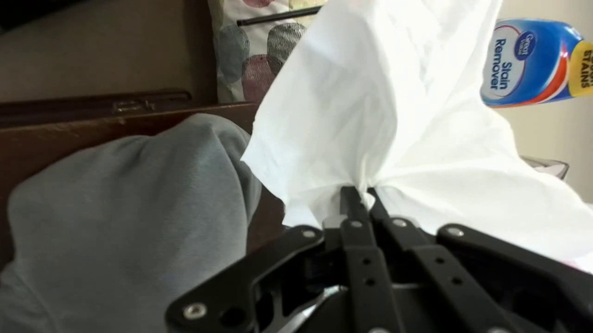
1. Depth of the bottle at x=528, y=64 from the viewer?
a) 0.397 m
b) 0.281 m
a
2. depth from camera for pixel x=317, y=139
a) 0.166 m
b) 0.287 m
a
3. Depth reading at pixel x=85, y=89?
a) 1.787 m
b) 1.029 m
b
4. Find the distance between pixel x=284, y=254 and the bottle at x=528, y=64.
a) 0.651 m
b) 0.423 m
b
